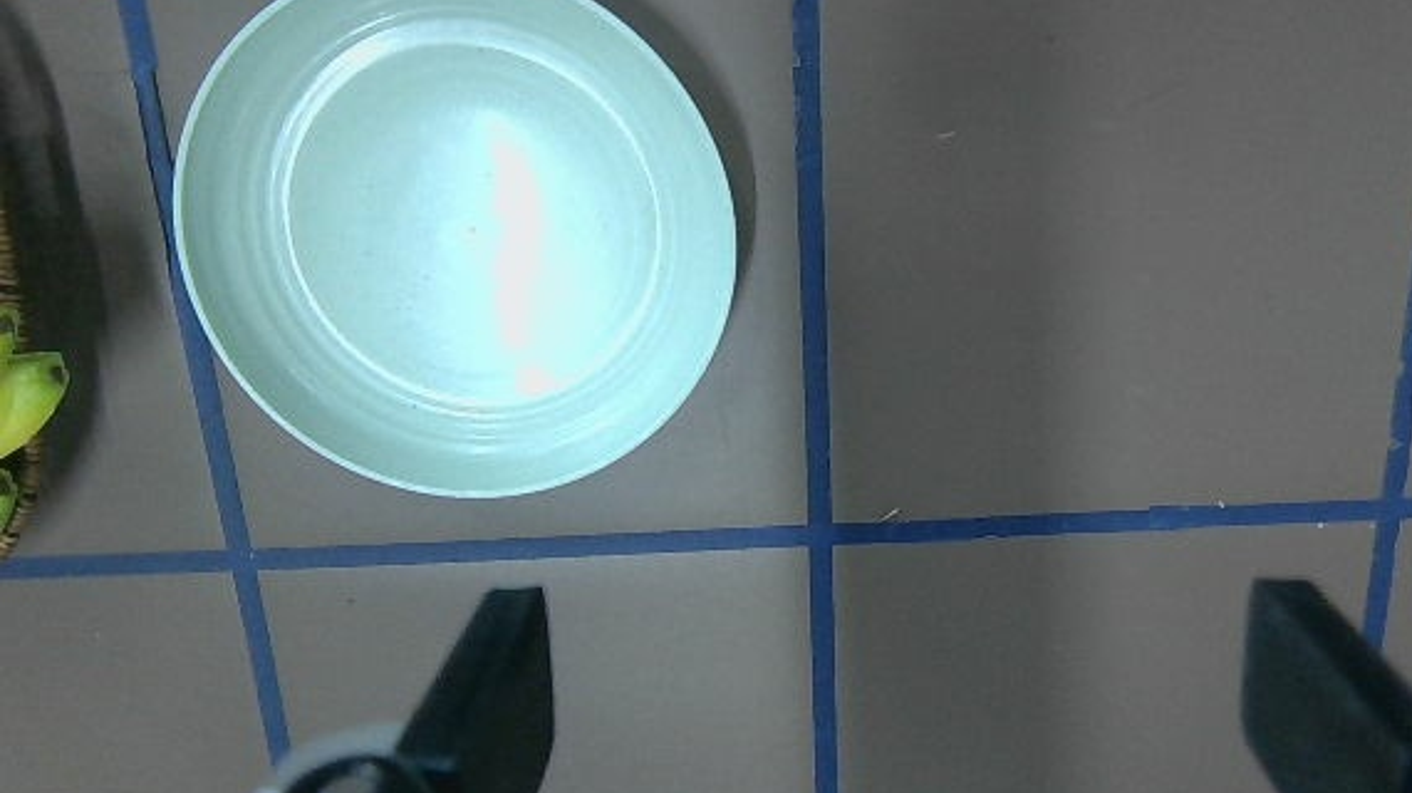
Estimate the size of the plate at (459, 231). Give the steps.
Physical size ≈ 19.9 cm
Edges: (250, 21), (657, 428)
Size in the image = √((657 - 250)² + (428 - 21)²) = 576 px
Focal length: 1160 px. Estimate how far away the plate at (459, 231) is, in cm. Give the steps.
Distance = focal length × physical size / size in the image = 1160 × 19.9 / 576 = 40.1 cm
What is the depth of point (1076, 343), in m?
0.460
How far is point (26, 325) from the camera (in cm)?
44.6
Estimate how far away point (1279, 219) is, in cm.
44.7
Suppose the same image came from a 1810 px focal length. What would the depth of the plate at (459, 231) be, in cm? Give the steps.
Distance = focal length × physical size / size in the image = 1810 × 19.9 / 576 = 62.5 cm
